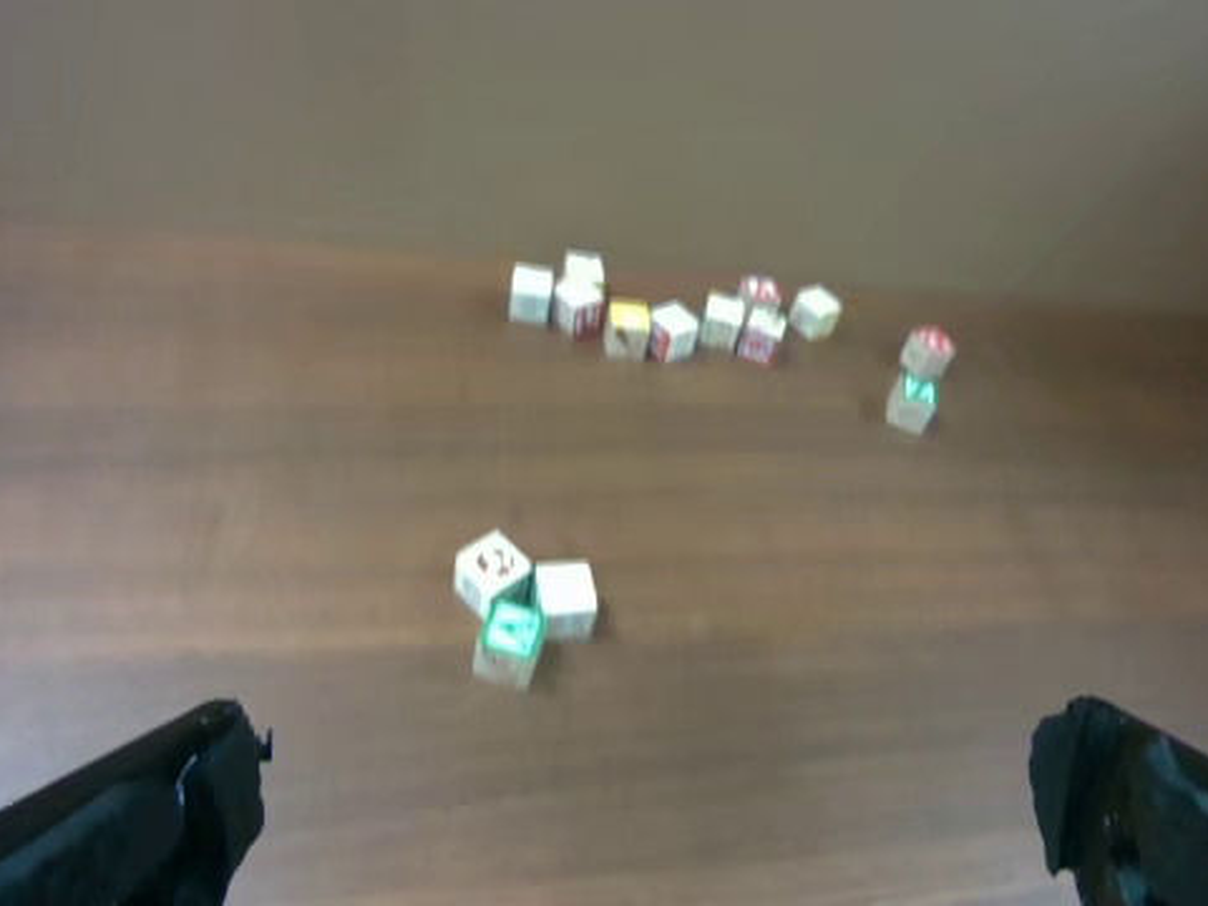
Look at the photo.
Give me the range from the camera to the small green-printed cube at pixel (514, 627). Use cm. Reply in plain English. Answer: Roughly 41.4 centimeters from the viewpoint.
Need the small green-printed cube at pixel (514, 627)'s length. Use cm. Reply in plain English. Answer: I'd guess 4.3 centimeters.
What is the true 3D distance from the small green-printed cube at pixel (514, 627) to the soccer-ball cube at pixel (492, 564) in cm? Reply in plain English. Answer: That's roughly 4.1 centimeters.
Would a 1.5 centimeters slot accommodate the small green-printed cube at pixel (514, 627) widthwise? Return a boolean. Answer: False
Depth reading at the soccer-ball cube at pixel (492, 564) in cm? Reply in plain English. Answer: I'd estimate 43.9 centimeters.
